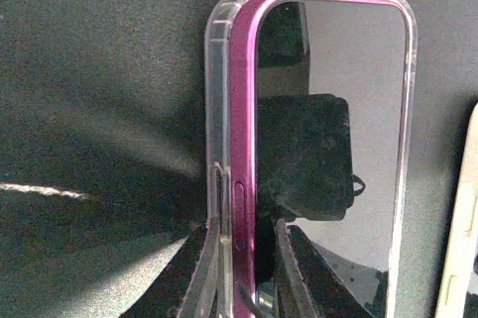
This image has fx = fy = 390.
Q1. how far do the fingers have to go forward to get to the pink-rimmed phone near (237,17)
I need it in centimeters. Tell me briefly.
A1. 1.5 cm more.

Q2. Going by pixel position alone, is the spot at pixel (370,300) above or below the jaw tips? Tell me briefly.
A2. In the 2D image, the spot at pixel (370,300) is below the jaw tips.

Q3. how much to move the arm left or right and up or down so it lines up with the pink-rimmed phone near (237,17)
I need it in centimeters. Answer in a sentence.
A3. Slide 0.2 cm left and 5.3 cm up.

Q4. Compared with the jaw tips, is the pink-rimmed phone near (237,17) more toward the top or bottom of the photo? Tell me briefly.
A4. The pink-rimmed phone near (237,17) is closer to the top edge than the jaw tips.

